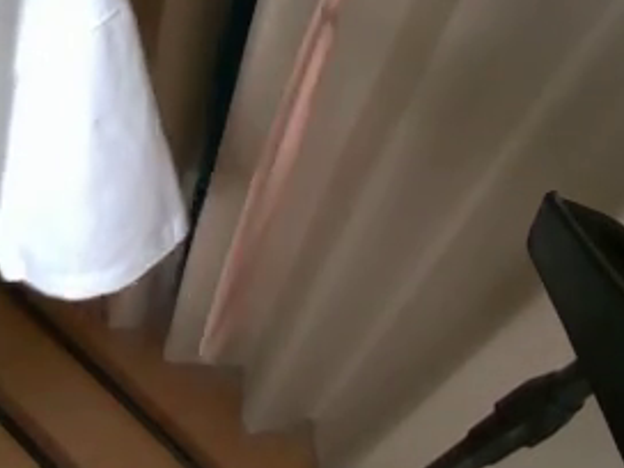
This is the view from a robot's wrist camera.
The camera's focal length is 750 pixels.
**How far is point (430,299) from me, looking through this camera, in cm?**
Close to 89.0 centimetres.

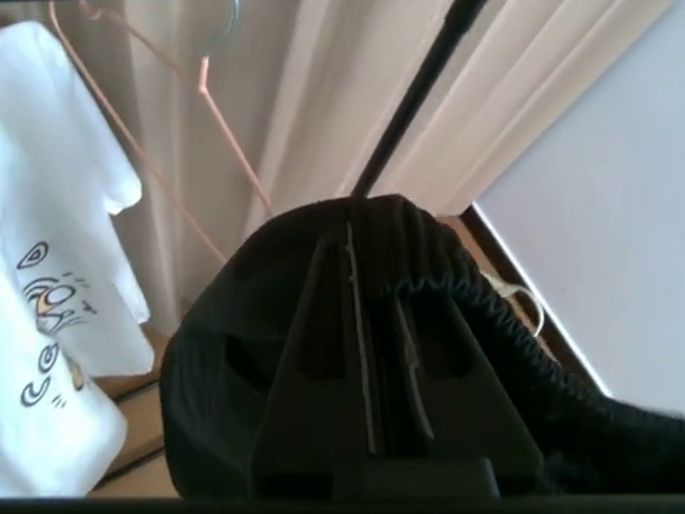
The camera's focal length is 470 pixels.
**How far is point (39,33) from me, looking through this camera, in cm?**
Close to 37.5 centimetres.

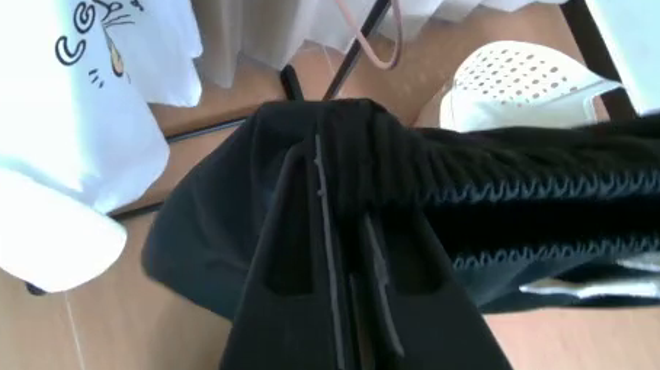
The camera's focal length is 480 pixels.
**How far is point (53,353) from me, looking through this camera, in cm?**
Close to 109.6 centimetres.

